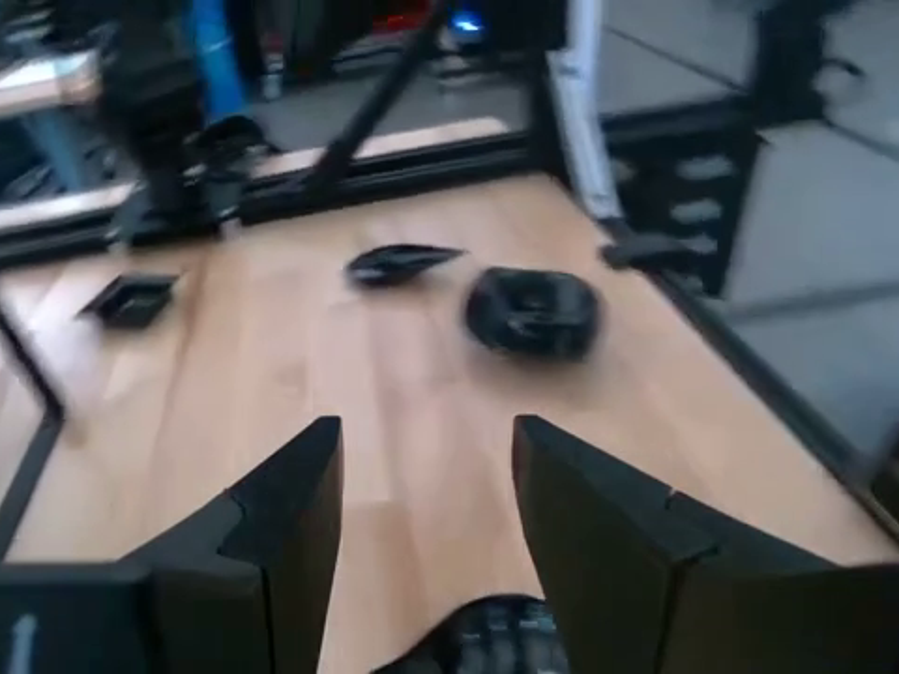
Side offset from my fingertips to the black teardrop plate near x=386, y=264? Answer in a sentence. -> Centering the tool tip on the black teardrop plate near x=386, y=264 calls for a sideways translation of 0.005m to the left.
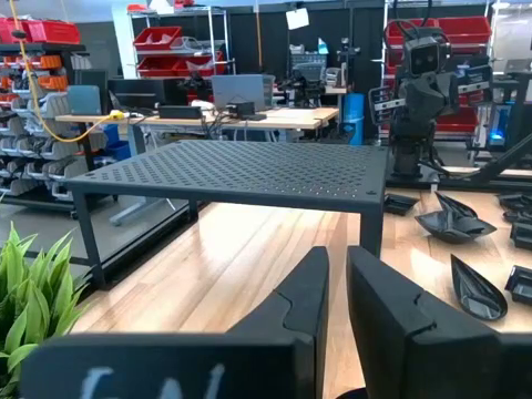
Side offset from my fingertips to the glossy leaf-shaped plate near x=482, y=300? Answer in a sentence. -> Centering the tool tip on the glossy leaf-shaped plate near x=482, y=300 calls for a sideways translation of 0.176m to the right.
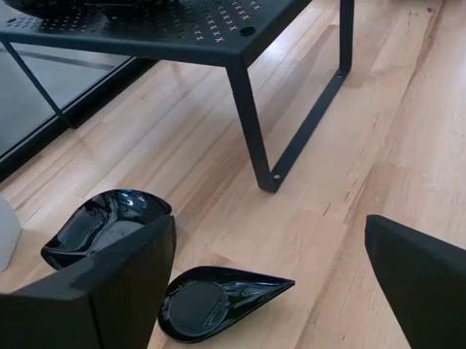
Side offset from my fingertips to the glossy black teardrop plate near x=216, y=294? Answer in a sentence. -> Centering the tool tip on the glossy black teardrop plate near x=216, y=294 calls for a sideways translation of 0.031m to the left.
